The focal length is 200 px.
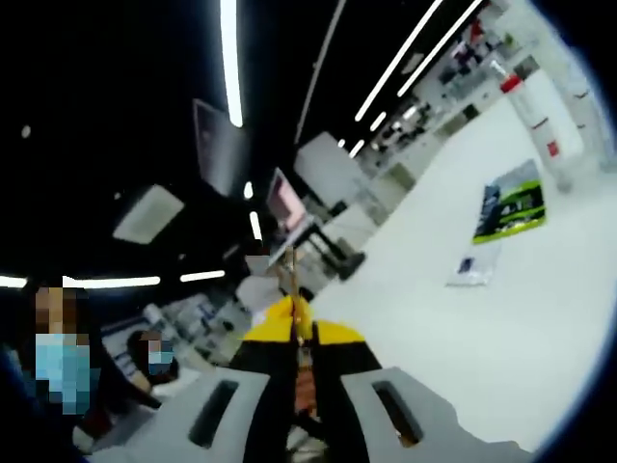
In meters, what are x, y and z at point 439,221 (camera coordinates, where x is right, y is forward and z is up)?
(0.259, 0.339, 0.021)

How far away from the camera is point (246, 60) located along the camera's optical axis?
6.008ft

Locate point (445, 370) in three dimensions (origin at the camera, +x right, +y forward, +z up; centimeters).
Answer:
(11.5, 11.0, -11.5)

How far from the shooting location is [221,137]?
74.0cm

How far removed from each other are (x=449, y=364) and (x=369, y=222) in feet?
6.91

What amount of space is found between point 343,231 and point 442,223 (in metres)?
1.80

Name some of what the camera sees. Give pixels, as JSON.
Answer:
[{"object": "red-capped bottle", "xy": [530, 114]}]

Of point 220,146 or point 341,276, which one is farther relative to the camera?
point 220,146

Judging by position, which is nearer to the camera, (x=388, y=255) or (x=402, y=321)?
(x=402, y=321)

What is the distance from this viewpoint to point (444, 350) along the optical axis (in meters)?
0.13

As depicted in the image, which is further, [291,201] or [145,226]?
[145,226]

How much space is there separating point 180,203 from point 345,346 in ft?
10.62

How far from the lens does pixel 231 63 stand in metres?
1.37

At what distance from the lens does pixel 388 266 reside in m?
0.38

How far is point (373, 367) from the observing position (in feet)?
0.21

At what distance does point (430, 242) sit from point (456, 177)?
255 mm

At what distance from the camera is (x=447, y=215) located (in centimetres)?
32.4

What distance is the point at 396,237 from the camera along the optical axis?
470 mm
